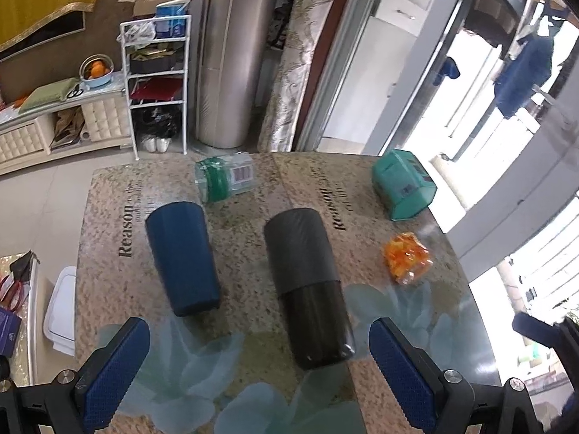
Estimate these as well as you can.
How far is the teal box at (404, 184) from me, looking through this camera? No need to be exact. Reply in plain English.
Answer:
Roughly 385 mm.
From this photo, how wide is the black tumbler at (306, 296)? No need to be exact. Reply in plain English.
Answer:
My estimate is 70 mm.
What's the distance to the stone-patterned table at (269, 410) from the camera position? No need to be exact. Reply in plain English.
Answer:
Roughly 254 mm.
The stone-patterned table at (269, 410) from the orange jar at (407, 257), distance? No need to be exact. Reply in plain English.
Answer:
That's roughly 271 mm.
Can you estimate how far the green lid at (221, 180) is from the teal box at (404, 184)? No need to be exact. Reply in plain English.
Answer:
Roughly 290 mm.
What's the length of the vector from the dark blue cup at (182, 260) to the black tumbler at (306, 296)? No need to be exact. Reply in plain English.
Answer:
Close to 134 mm.
